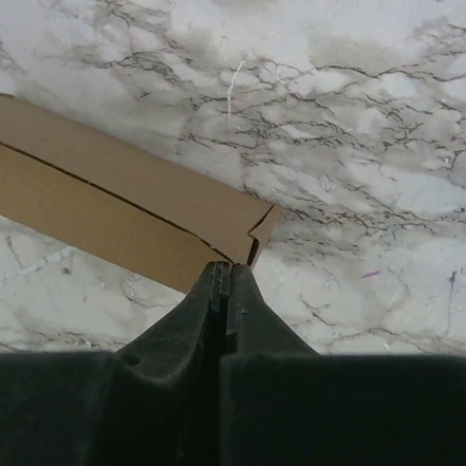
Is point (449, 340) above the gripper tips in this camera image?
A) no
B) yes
A
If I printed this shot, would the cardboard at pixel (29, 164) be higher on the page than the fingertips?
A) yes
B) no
A
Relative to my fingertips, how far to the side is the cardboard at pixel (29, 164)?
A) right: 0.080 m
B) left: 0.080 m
B
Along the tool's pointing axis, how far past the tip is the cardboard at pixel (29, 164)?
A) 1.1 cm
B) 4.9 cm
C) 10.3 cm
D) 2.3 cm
B
